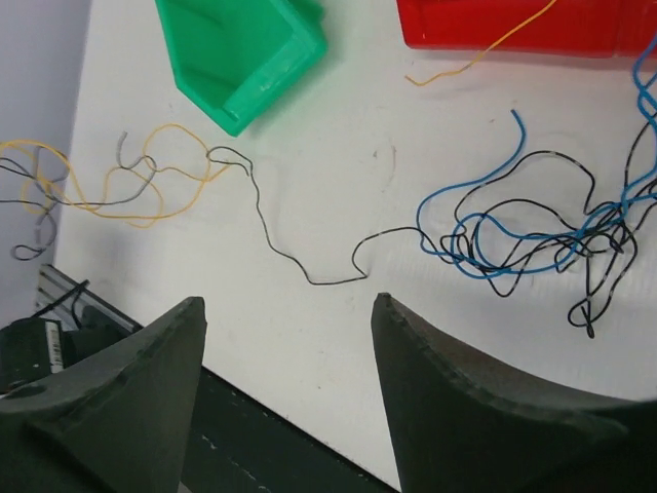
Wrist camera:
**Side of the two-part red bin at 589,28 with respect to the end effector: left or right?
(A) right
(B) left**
A

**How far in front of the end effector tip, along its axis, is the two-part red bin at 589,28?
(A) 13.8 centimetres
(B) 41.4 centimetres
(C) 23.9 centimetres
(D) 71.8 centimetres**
A

